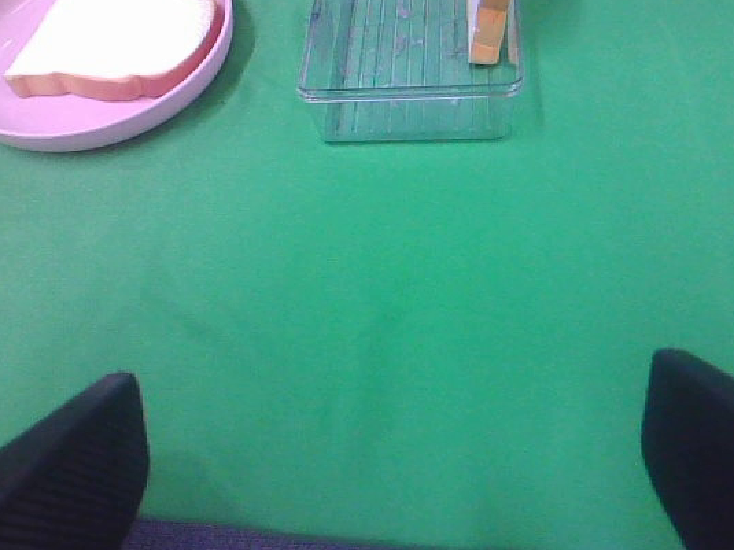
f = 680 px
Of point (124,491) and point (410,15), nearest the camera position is point (124,491).
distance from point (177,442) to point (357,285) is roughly 4.7 in
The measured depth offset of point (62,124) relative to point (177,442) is 4.6 in.
